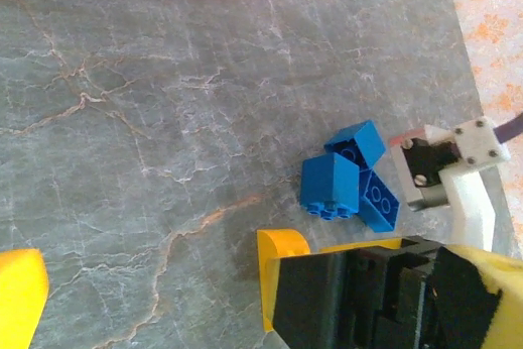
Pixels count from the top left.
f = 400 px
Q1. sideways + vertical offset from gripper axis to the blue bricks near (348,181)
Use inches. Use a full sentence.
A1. In gripper coordinates, pointing the fingers straight at the blue bricks near (348,181) calls for a shift of 3.3 inches right and 4.0 inches down.

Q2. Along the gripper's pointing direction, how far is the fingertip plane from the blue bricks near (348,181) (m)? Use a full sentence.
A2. In the gripper's forward direction, the gap from the tips to the blue bricks near (348,181) measures 0.185 metres.

